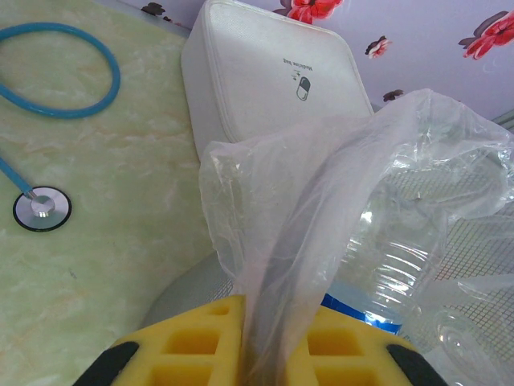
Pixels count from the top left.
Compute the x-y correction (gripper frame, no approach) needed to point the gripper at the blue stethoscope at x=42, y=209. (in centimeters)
Left: 20.4 cm, down: 8.3 cm
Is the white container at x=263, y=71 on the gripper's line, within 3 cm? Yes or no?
Yes
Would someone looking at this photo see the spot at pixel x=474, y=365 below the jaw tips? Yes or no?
Yes
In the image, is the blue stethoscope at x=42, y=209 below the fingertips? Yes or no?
No
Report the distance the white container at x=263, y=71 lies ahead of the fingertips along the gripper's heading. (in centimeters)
33.9 cm
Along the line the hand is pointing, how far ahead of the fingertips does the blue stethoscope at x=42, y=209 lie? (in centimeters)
17.4 cm
